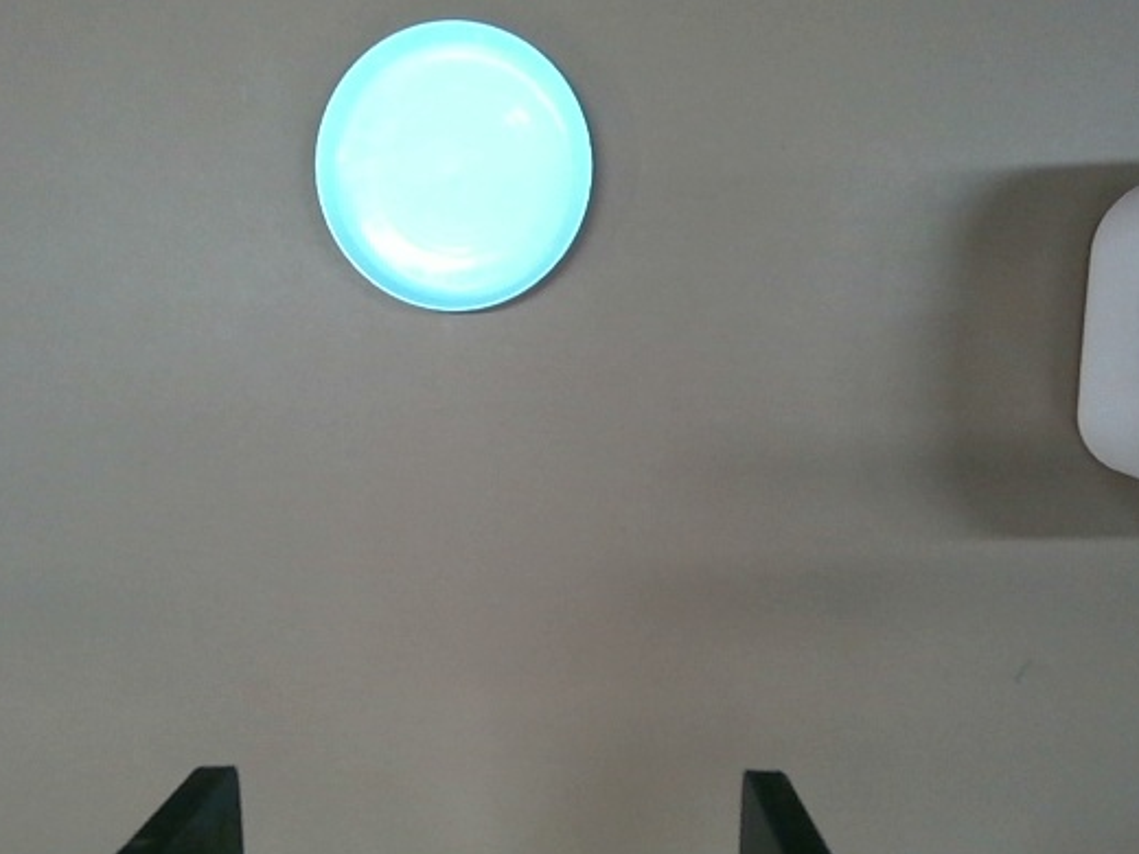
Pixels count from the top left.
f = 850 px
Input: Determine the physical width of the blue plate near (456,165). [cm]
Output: 18.5cm.
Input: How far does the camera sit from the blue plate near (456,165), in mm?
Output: 574mm.
